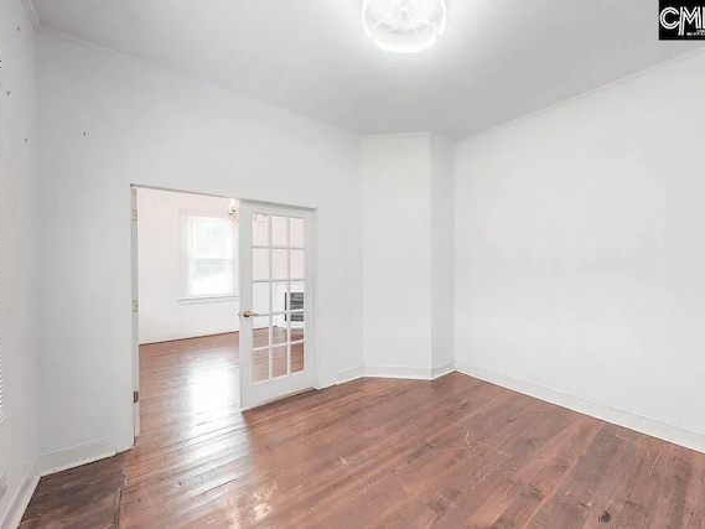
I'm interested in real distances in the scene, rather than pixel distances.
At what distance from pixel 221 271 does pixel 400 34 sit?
18.4 ft

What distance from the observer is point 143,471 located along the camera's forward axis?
214cm

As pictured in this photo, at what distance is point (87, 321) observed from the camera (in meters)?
2.24

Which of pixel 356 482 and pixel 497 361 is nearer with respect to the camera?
pixel 356 482

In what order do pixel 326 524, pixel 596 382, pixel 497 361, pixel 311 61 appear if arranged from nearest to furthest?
pixel 326 524 < pixel 311 61 < pixel 596 382 < pixel 497 361

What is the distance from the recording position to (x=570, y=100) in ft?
10.6

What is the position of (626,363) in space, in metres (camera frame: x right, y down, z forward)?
(2.32, 0.84, 2.91)

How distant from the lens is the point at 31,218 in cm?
197

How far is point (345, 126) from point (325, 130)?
257mm

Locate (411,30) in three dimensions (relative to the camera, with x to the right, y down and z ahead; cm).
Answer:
(36, -145, 206)

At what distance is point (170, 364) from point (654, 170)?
5.63 m

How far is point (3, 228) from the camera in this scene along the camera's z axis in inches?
62.4

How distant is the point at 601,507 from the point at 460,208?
10.2 ft

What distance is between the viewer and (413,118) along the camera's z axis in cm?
359

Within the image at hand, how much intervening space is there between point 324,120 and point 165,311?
4.50 m

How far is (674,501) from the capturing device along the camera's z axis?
2.01 m

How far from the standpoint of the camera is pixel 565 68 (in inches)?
108

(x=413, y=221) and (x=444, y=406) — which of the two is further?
(x=413, y=221)

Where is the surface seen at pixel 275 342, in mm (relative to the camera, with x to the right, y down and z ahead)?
(-811, 816, 3412)

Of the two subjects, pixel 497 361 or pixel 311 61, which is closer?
pixel 311 61

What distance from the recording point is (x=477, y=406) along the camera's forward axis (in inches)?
127

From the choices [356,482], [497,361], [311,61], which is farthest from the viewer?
[497,361]

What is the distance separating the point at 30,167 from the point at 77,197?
0.99 ft
